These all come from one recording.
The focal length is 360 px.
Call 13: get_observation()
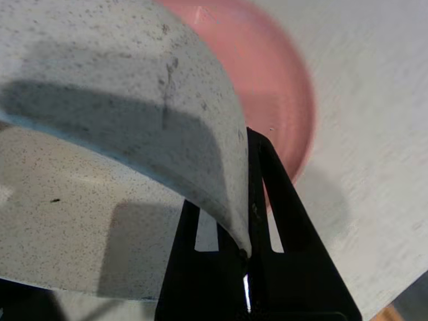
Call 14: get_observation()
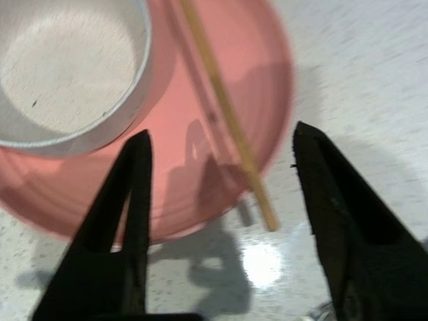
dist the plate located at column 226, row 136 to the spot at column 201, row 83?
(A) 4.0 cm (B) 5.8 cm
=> (A)
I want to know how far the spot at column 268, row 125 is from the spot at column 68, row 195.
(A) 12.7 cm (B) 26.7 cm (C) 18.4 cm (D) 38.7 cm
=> (A)
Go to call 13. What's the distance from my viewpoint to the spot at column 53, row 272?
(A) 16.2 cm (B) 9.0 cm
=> (A)
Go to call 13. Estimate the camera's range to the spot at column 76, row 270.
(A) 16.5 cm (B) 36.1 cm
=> (A)
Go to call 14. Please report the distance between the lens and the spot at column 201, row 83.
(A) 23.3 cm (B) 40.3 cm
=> (A)
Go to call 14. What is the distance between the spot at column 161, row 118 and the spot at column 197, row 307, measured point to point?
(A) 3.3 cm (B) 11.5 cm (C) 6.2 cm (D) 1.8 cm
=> (B)
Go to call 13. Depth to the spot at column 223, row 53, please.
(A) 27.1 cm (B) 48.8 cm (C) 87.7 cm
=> (A)
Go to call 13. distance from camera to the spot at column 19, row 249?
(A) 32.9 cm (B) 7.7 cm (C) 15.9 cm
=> (C)
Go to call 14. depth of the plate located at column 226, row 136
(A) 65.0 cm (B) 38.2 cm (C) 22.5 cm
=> (C)
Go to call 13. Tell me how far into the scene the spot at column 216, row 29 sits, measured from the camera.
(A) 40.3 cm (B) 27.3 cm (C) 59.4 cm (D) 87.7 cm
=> (B)
